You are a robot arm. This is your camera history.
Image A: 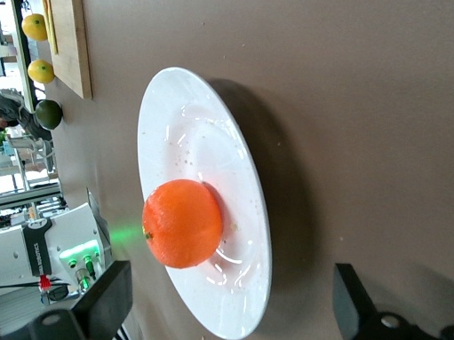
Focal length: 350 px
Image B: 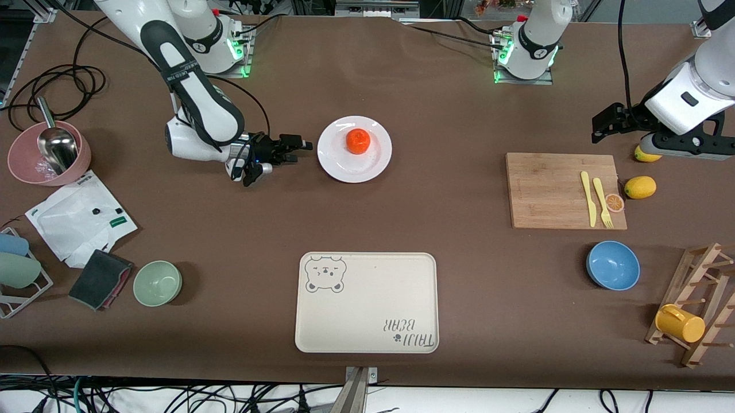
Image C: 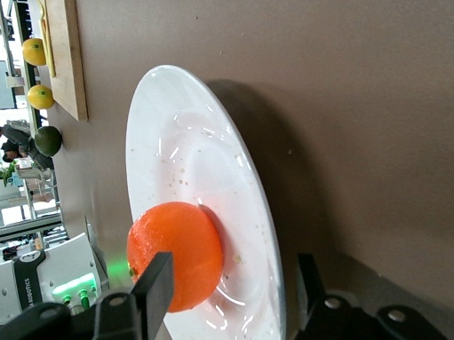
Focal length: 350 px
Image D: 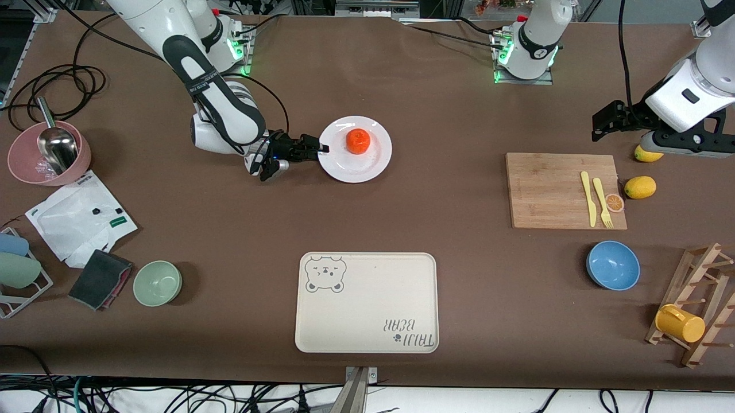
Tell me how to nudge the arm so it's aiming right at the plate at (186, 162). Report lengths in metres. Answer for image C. left by 0.046m, up by 0.033m
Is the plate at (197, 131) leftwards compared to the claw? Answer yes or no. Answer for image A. yes
